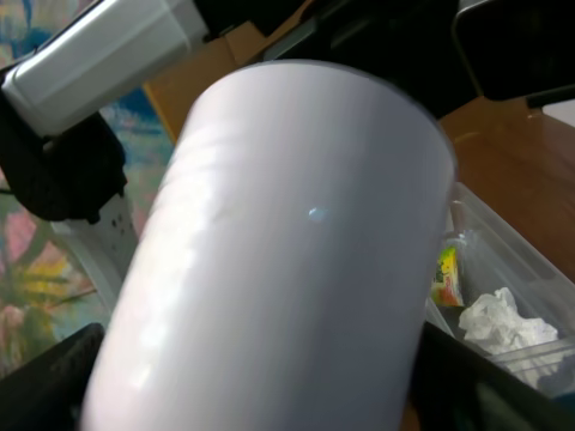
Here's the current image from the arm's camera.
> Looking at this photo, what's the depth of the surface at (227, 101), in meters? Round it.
0.09
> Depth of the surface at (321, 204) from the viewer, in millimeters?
75
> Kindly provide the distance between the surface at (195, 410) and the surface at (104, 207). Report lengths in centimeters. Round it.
35
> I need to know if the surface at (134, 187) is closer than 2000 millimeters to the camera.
Yes
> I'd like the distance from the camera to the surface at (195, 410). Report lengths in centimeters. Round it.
7
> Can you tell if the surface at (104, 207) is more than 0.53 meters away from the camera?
No
